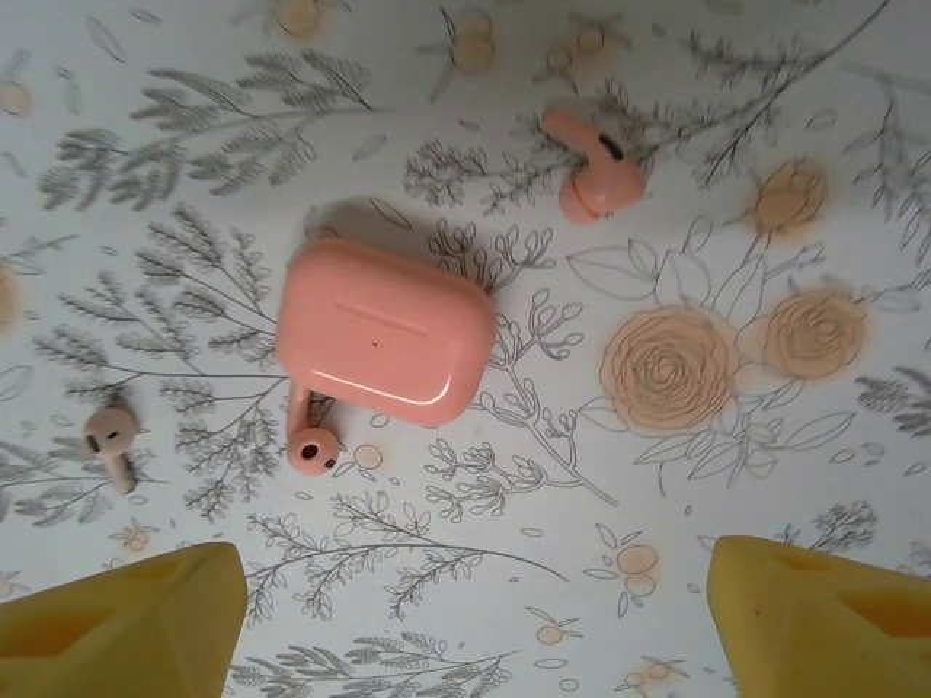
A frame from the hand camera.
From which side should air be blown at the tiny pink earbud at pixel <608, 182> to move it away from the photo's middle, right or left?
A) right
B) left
B
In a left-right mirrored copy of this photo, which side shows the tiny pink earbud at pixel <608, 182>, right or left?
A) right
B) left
B
